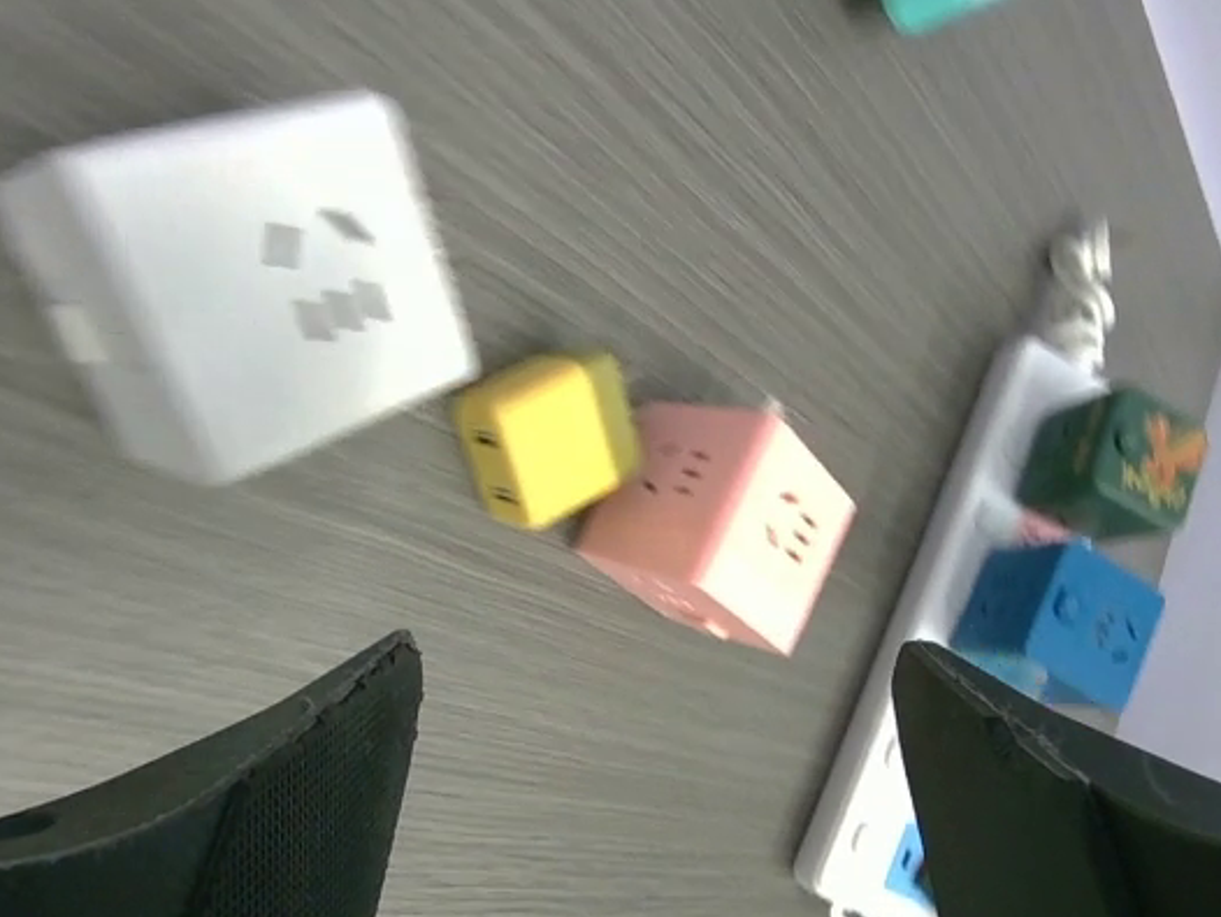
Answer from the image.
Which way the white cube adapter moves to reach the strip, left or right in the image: right.
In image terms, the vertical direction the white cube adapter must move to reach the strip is down.
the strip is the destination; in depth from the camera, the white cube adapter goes farther
